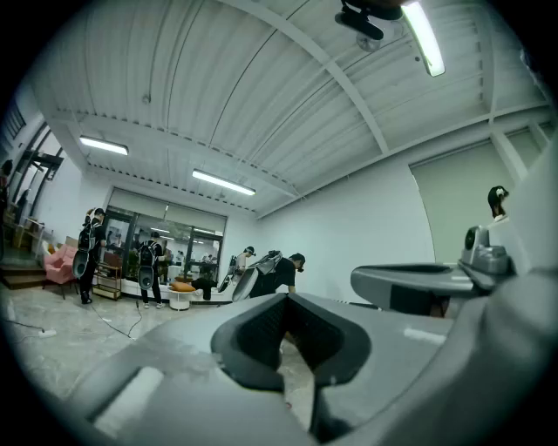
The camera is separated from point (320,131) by 1.454 m.
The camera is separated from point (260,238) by 3.849 m.
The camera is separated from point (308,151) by 1.787 m.
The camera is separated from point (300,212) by 2.742 m.
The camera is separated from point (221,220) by 3.629 m.
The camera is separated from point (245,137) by 1.573 m.
